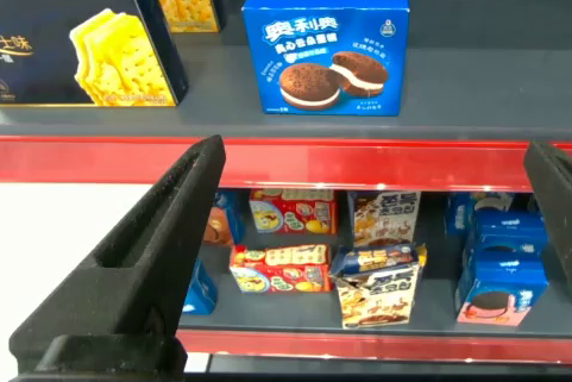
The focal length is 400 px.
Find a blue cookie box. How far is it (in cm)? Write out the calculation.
Location: (332, 6)
Endpoints: (249, 39), (406, 39)
Size in the image = 406 - 249 = 157 px
True size ≈ 10.7 cm
Depth = focal length * true size / size in the image = 400 * 10.7 / 157 = 27.3 cm
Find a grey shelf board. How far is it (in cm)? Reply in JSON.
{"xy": [538, 64], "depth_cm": 35.9}
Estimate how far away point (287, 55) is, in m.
0.277
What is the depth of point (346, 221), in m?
0.714
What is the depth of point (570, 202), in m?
0.100
